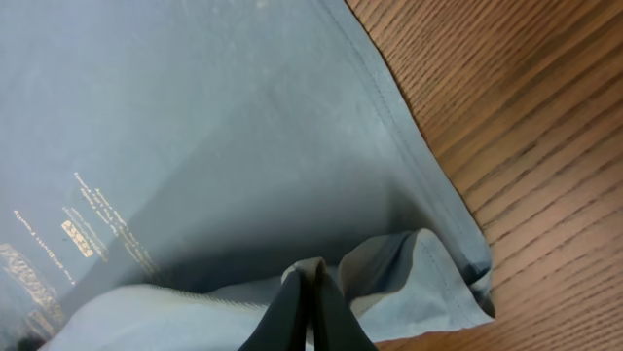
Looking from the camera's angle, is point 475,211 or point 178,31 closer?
point 475,211

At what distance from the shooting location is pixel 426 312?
190 millimetres

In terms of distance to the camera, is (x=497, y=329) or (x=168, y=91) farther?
(x=168, y=91)

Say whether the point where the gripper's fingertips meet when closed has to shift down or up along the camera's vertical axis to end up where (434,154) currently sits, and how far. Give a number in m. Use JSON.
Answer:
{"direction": "up", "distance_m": 0.045}

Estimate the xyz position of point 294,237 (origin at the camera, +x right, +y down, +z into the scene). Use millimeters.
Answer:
(-10, 43, 214)

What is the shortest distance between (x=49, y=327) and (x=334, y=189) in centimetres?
43.3

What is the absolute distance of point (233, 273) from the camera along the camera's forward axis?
0.246m

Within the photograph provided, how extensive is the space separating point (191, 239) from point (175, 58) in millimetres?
135

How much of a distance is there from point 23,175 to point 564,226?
1.408ft

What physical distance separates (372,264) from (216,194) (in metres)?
0.117

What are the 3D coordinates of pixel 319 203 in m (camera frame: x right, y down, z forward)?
(0.007, 0.018, 0.199)

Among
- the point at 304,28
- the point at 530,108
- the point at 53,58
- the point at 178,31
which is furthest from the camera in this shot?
the point at 53,58

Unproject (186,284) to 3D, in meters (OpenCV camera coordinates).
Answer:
(-0.105, 0.094, 0.270)

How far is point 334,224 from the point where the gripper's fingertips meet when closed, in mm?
107

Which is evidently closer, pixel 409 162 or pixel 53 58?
pixel 409 162

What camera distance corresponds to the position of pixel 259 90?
7.38 inches

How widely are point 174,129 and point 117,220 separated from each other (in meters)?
0.118

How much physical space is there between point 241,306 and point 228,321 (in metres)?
0.027

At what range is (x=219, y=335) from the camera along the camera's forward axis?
27.4cm

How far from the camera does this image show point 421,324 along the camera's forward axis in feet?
0.631

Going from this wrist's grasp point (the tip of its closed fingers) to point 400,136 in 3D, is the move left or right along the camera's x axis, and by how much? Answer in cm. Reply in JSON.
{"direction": "right", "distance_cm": 4.9}

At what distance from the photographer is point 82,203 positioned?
285 mm

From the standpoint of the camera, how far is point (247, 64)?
0.185m

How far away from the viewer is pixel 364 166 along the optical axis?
0.592 feet

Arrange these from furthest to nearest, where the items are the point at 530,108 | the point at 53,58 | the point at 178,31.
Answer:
1. the point at 53,58
2. the point at 178,31
3. the point at 530,108

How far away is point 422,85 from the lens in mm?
157

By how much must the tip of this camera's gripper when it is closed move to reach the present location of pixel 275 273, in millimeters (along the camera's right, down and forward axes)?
(-24, 38, 136)
